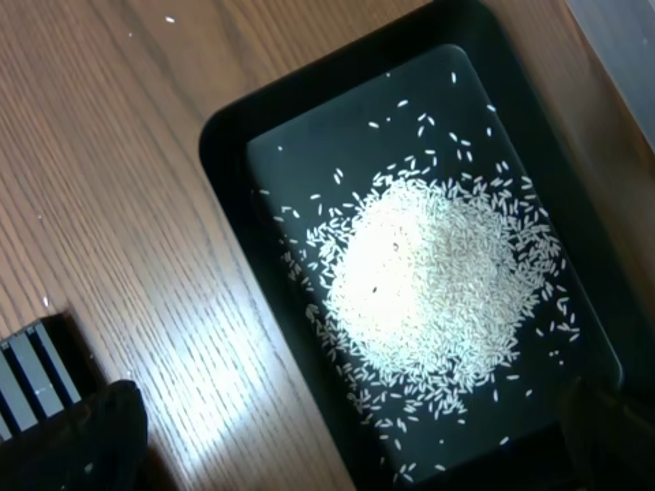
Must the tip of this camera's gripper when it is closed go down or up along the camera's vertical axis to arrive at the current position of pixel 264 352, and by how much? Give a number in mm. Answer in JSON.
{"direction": "down", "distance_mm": 36}

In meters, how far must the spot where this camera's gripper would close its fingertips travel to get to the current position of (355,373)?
0.196

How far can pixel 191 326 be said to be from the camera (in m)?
0.299

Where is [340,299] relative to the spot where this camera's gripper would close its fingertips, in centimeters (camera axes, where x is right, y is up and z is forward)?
(0.5, -0.1, 19.0)

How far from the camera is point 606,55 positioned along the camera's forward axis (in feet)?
0.879

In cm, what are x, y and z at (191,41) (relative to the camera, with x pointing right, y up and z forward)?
(-9.0, 13.6, 30.0)

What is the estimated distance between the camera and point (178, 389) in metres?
0.300

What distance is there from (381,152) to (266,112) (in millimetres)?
76

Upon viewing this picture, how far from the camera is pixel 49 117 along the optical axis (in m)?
0.312

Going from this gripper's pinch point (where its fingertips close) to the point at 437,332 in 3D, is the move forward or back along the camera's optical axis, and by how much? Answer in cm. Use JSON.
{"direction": "forward", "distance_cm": 18.3}

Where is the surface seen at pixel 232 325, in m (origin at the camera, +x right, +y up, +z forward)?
(-0.062, -0.053, 0.296)

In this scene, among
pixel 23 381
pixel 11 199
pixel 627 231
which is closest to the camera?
pixel 627 231

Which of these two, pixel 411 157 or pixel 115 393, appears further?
pixel 411 157

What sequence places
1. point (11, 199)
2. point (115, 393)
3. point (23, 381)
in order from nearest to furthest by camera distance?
point (115, 393), point (23, 381), point (11, 199)

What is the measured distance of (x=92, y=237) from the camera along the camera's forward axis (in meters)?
0.308

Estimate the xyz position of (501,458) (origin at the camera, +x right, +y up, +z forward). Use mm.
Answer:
(110, -135, 273)

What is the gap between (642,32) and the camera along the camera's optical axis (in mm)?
265

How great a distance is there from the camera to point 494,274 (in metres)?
0.274

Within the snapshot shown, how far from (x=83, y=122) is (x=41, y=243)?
0.088 m

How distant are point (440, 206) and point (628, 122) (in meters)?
0.130

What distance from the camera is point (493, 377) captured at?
275 millimetres

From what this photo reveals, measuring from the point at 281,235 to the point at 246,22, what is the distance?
0.143 meters

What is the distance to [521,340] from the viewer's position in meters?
0.273

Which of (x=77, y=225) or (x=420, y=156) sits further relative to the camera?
(x=77, y=225)

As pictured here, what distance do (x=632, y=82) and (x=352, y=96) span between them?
0.176m

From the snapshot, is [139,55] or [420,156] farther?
[139,55]

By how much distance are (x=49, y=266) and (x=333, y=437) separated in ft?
0.731
